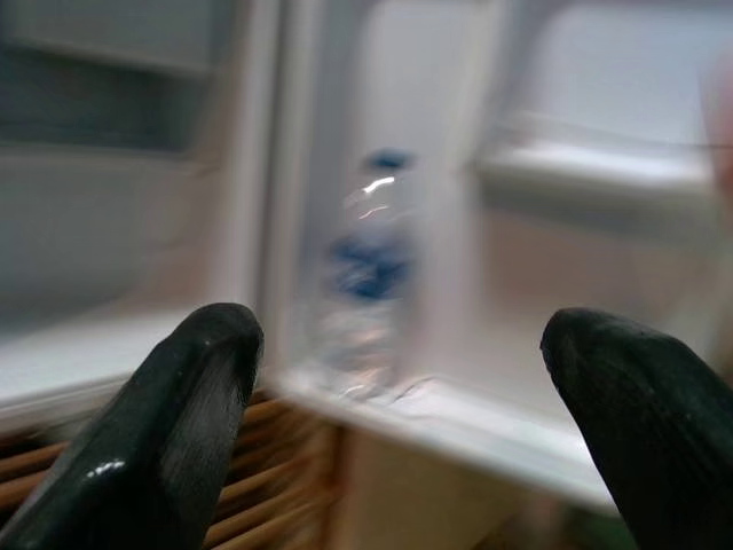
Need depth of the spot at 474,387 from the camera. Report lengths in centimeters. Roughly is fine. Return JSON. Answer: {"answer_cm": 43}
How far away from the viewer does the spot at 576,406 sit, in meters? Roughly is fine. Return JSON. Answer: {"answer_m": 0.09}
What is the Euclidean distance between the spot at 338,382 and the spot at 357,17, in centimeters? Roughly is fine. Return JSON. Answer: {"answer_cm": 30}
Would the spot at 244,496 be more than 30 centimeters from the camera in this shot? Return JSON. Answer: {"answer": true}
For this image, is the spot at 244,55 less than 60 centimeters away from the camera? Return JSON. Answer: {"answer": true}
